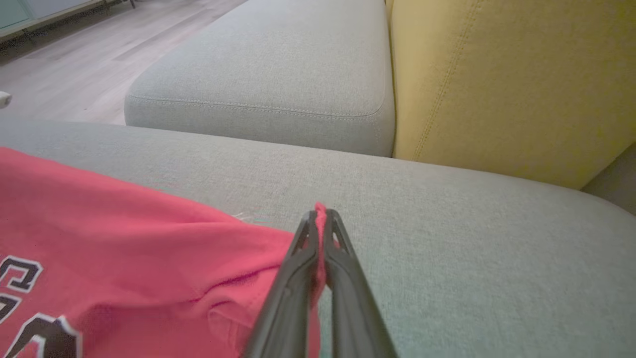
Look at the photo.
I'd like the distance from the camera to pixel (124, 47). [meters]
1.553m
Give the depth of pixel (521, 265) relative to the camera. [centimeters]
20.0cm
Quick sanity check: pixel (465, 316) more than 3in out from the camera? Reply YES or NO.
YES
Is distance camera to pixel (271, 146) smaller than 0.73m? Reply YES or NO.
YES
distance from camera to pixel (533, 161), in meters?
0.347m
